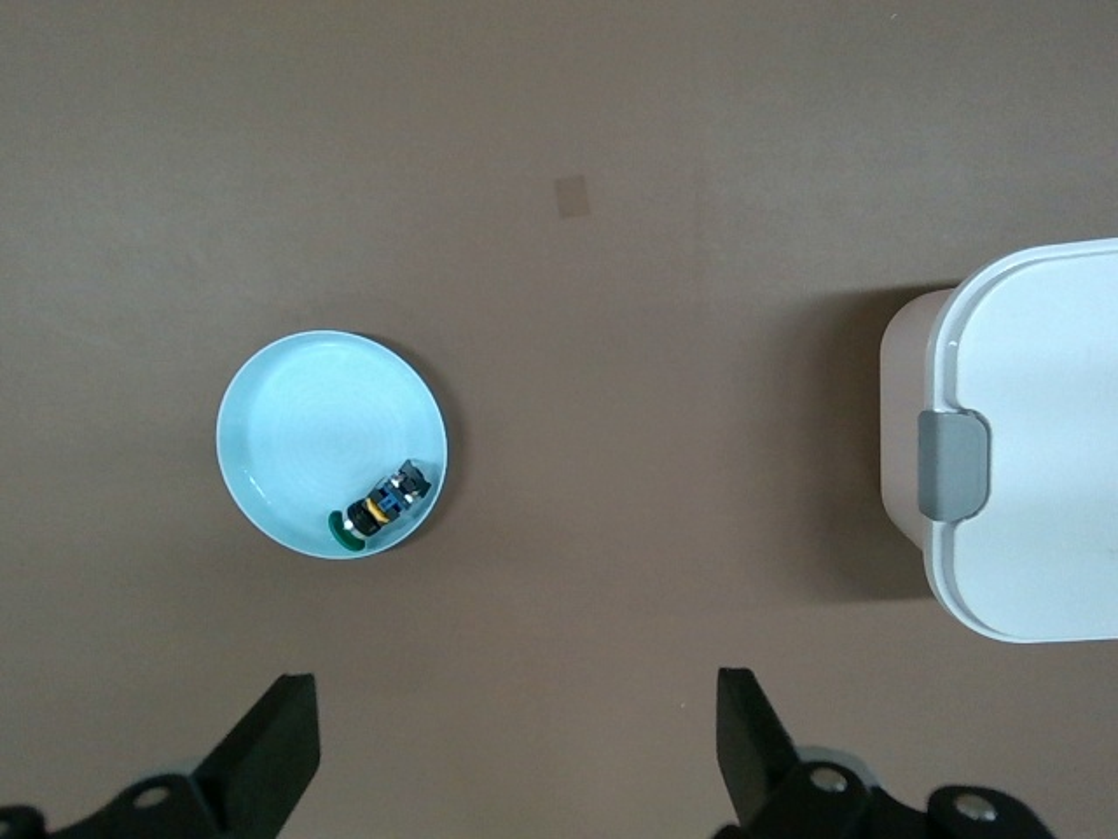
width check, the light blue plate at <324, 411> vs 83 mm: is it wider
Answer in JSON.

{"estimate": true}

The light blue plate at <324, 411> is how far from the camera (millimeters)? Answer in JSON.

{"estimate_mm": 546}

